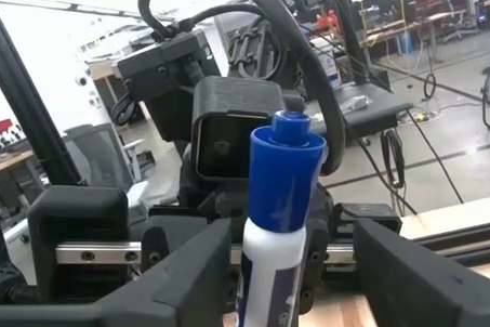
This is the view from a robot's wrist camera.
Relative to where the jaws point in the wrist view, the blue cap at (285, 173) is 2.3 cm up.
In camera coordinates, the blue cap at (285, 173) has a depth of 9.0 cm.
